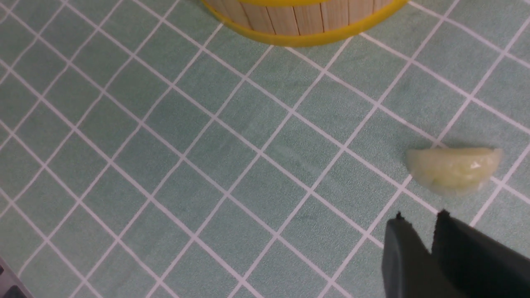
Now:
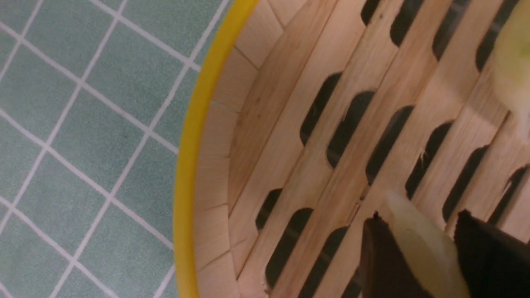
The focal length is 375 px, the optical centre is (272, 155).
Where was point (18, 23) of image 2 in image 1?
out of view
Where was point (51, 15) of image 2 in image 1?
out of view
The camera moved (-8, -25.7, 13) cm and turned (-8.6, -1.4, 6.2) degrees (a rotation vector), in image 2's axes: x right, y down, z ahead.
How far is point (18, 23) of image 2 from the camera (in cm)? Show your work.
Match in image 1: out of view, so can't triangulate
Depth ≈ 22.2 cm
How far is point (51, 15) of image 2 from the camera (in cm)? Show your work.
Match in image 1: out of view, so can't triangulate
Depth ≈ 21.6 cm
